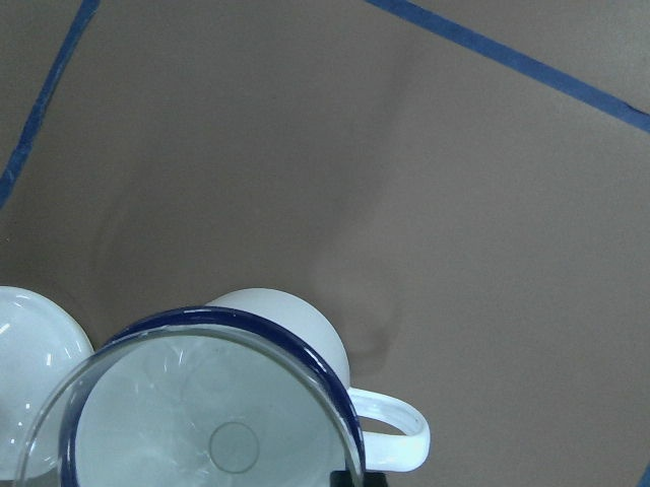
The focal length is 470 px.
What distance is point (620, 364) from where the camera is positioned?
0.26 metres

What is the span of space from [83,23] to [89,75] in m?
0.03

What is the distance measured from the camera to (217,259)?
26.8 centimetres

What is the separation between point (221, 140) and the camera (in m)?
0.27

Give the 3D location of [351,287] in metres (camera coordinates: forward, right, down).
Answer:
(0.264, 0.015, 0.023)

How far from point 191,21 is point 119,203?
11.1 centimetres

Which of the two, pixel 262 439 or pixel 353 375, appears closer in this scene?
pixel 262 439

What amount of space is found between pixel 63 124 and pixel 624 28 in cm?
31.7

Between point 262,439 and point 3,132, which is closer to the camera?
point 262,439

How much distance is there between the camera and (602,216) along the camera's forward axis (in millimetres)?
256

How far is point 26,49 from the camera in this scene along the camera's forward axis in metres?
0.27

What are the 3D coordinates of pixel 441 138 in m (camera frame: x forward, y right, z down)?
(0.260, 0.064, -0.059)

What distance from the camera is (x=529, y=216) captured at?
258 mm

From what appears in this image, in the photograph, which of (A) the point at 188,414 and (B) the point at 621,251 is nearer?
(A) the point at 188,414

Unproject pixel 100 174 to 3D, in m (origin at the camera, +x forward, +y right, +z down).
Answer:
(0.271, -0.129, -0.042)

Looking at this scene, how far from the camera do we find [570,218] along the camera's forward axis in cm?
25.7

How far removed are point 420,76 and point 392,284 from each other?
11.6cm

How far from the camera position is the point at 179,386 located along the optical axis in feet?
0.59

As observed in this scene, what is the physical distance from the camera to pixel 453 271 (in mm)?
261

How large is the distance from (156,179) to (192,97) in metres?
0.05

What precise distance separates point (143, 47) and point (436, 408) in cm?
26.2
